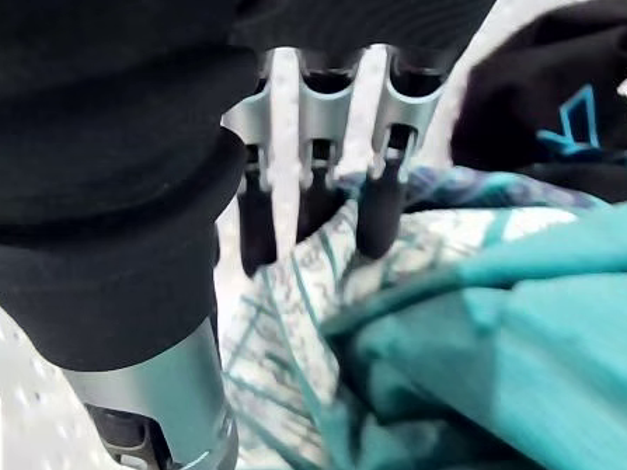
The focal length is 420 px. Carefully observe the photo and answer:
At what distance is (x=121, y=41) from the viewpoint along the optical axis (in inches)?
1.61

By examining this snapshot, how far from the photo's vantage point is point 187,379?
7.6 centimetres

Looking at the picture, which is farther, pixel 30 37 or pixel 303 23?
pixel 303 23

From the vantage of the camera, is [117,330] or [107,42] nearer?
[107,42]

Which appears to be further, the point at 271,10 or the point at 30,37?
the point at 271,10

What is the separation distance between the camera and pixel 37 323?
0.063m

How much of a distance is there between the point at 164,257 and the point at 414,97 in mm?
78

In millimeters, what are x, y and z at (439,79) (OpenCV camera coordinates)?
(31, -38, 103)

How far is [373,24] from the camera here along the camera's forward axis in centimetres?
7.1

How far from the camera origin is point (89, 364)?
0.220 feet

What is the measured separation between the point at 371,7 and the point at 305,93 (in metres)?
0.045

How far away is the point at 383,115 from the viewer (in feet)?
0.384

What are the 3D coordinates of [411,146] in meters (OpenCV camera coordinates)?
(0.028, -0.026, 0.121)

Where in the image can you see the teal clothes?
(574, 357)

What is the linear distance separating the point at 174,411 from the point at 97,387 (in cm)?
1.4

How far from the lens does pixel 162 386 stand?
74mm

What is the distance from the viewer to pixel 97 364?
0.067 m
